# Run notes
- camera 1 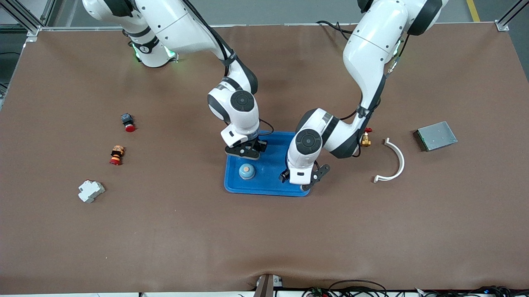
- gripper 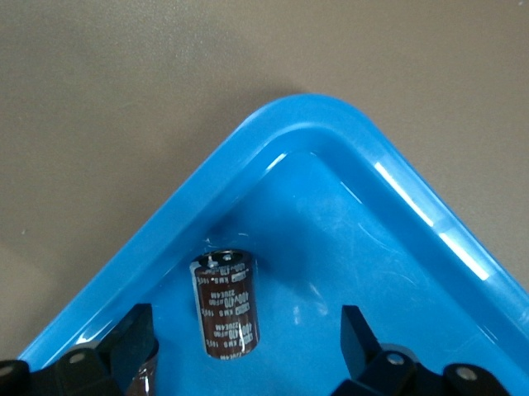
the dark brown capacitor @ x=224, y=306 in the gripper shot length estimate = 5 cm
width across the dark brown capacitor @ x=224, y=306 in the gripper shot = 3 cm
